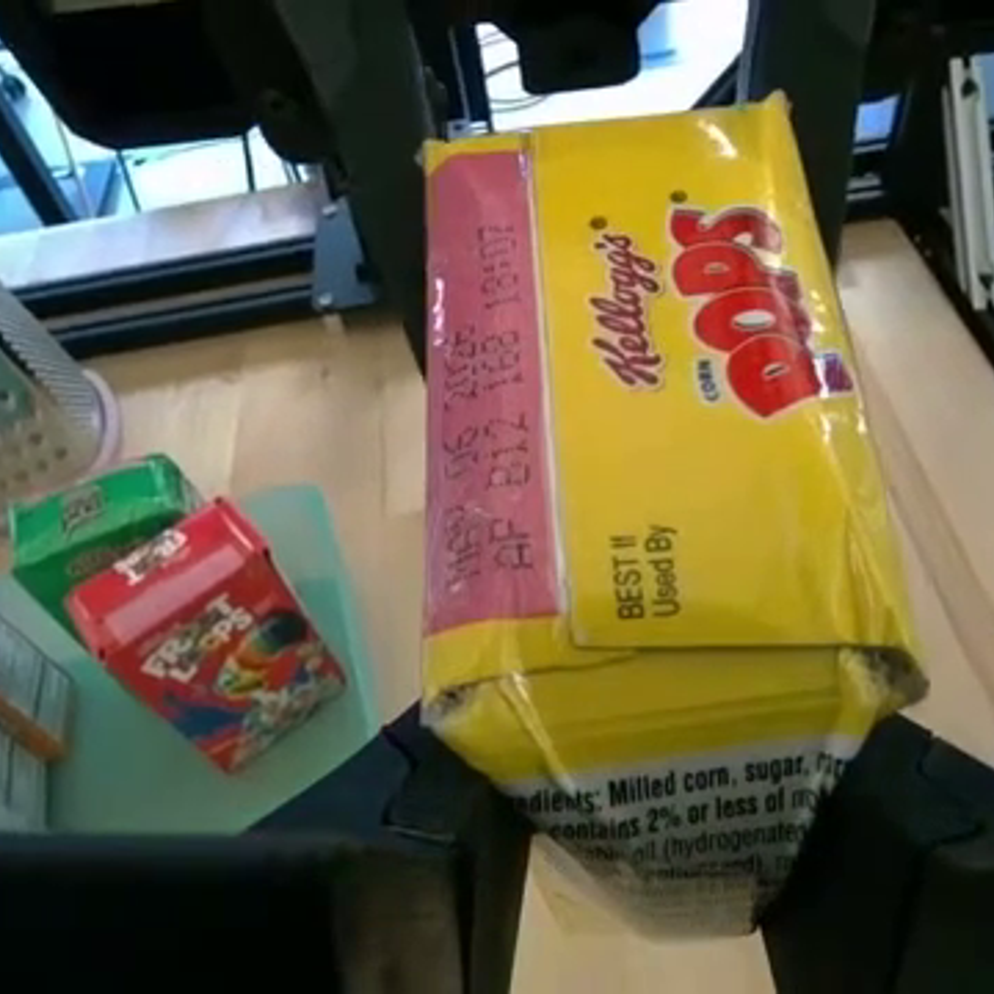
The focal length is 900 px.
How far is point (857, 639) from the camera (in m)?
0.068
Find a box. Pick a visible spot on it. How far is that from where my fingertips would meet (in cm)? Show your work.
Where the fingertips would meet: at (624, 662), depth ~ 11.0 cm
Box: at (658, 445), depth ~ 7.4 cm
Ahead = object depth - fingertip depth = 7.4 - 11.0 = -3.6 cm
Right of the fingertips ~ 0.0 cm
Down from the fingertips ~ -2.4 cm
Total distance = sqrt(ahead**2 + right**2 + down**2) = sqrt((-3.6)**2 + 0.0**2 + (-2.4)**2) = 4.3 cm
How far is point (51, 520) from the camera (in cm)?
37.9
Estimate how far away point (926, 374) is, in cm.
54.5
